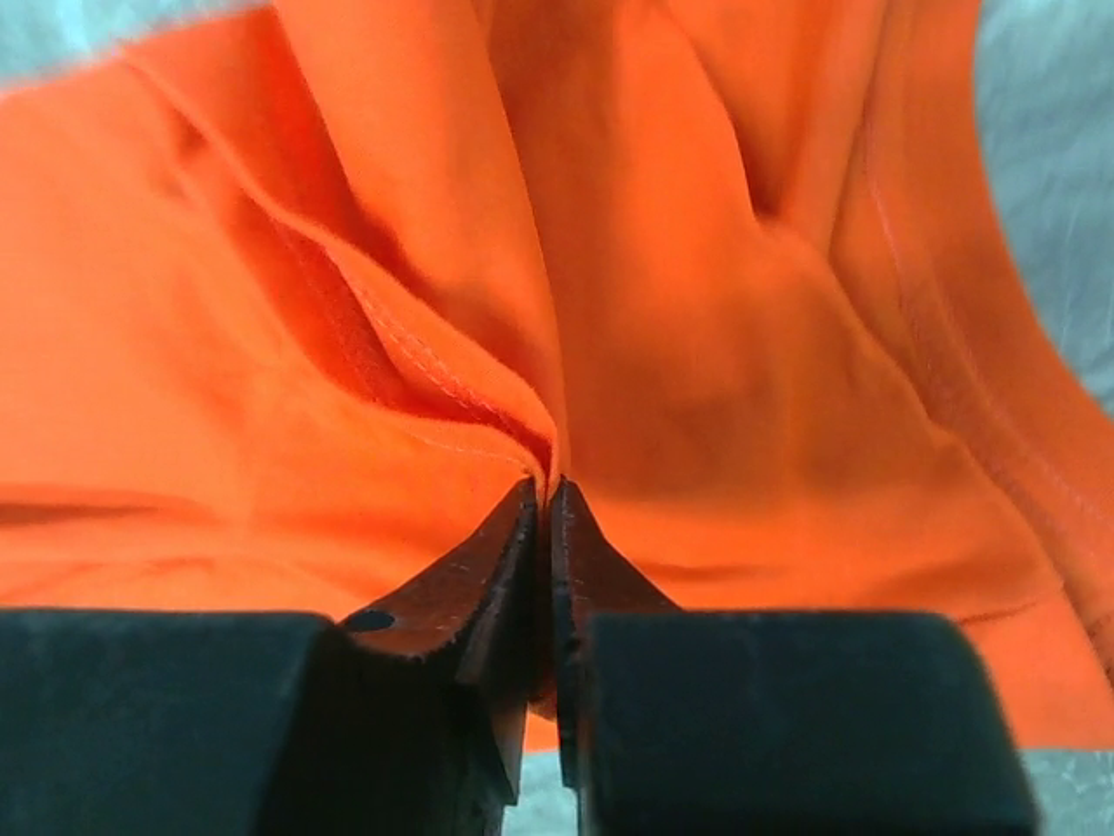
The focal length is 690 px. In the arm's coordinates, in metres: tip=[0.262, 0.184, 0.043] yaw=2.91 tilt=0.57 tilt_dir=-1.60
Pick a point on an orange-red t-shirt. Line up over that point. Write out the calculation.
Orange-red t-shirt: pixel (357, 265)
Where the gripper would land: (558, 469)
Error right in the image ≈ -0.042 m
Error up in the image ≈ 0.049 m
Image right, in the arm's axes = (cos(yaw), sin(yaw)) = (cos(2.91), sin(2.91)) = (-0.973, 0.230)
Image up, in the arm's axes = (-sin(yaw), cos(yaw)) = (-0.230, -0.973)
Move = error right × image right + error up × image up = -0.042 × (-0.973, 0.230) + 0.049 × (-0.230, -0.973) = (0.030, -0.057) m
Goal = tip + move = (0.262, 0.184) + (0.030, -0.057) = (0.292, 0.127) m
Length of the move = √(0.030² + (-0.057)²) = 0.064 m
Already lined up (within 0.02 m)? 0.064 ≥ 0.02, so no
